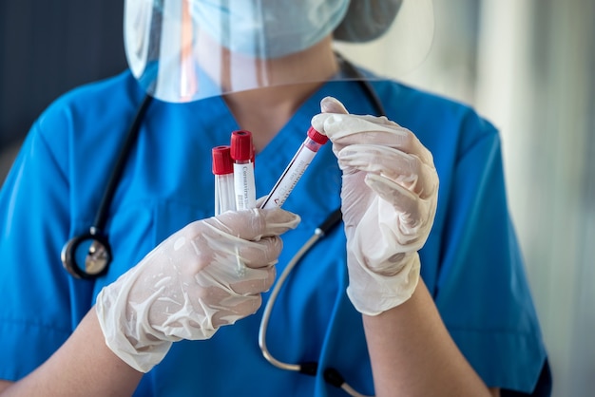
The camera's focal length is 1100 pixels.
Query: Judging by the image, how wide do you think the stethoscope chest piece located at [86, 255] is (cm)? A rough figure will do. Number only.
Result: 4
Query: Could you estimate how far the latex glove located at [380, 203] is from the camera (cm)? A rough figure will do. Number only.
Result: 91
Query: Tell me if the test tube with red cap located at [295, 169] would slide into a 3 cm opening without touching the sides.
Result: Yes
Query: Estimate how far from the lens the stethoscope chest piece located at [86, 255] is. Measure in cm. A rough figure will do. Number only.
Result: 105
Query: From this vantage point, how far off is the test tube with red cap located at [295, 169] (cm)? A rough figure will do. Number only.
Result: 88
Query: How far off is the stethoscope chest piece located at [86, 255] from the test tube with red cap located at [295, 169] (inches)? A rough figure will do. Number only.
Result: 11
